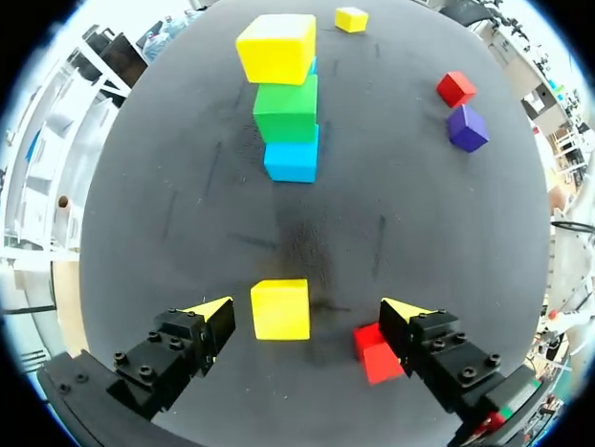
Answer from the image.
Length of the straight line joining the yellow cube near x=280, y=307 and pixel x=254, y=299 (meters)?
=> roughly 0.014 meters
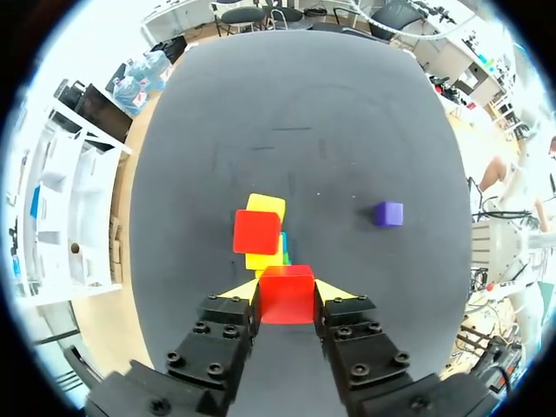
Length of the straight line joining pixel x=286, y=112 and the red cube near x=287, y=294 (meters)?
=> roughly 0.269 meters
